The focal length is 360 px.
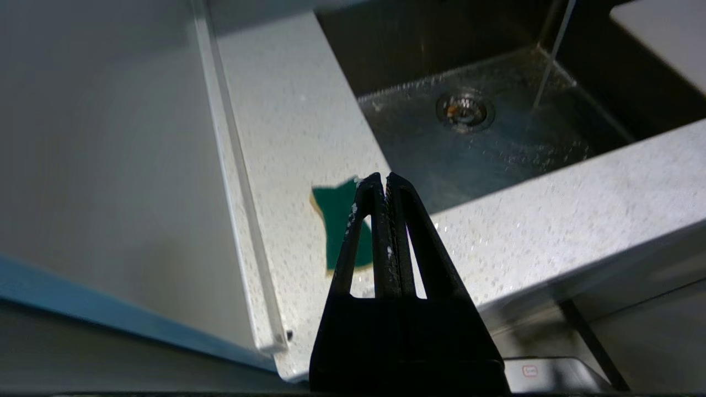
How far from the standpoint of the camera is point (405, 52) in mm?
709

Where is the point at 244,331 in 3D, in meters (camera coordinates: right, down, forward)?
(-0.089, 0.104, 0.291)

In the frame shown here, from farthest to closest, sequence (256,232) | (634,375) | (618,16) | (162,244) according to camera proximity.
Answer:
(634,375) > (618,16) > (256,232) > (162,244)

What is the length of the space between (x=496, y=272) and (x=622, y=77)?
1.825ft

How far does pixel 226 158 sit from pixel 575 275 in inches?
14.89

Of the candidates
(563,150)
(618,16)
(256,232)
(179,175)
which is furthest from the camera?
(563,150)

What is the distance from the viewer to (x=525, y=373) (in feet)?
2.941

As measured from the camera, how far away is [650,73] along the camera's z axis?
0.602 meters

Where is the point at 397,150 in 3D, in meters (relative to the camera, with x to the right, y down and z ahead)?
(0.084, -0.103, 0.697)

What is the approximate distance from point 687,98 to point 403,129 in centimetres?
45.3

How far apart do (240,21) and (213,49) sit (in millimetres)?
78

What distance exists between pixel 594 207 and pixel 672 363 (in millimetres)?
650

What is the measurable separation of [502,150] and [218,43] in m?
0.523

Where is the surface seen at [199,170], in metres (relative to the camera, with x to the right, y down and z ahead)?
(-0.144, -0.031, 0.334)

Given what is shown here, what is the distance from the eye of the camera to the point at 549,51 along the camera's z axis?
77.7cm

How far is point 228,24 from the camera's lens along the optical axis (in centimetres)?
53.4

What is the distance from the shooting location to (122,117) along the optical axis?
23.4 centimetres

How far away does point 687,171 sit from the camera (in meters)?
0.380

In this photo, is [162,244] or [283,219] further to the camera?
[283,219]

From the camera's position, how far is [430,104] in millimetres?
746

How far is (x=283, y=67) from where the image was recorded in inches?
19.04

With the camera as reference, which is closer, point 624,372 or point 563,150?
point 563,150

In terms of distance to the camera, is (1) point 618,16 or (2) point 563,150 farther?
(2) point 563,150
